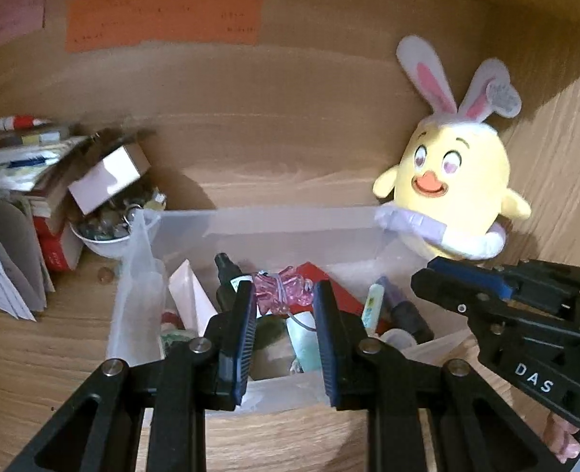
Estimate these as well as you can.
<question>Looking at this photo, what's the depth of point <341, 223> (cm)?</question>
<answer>29.4 cm</answer>
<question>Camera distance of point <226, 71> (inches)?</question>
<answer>10.5 in</answer>
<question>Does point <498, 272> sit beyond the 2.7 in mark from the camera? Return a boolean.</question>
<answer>true</answer>
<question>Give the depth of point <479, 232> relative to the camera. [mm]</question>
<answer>276 mm</answer>
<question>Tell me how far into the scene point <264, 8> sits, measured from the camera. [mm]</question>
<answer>232 mm</answer>
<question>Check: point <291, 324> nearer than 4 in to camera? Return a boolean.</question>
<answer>false</answer>
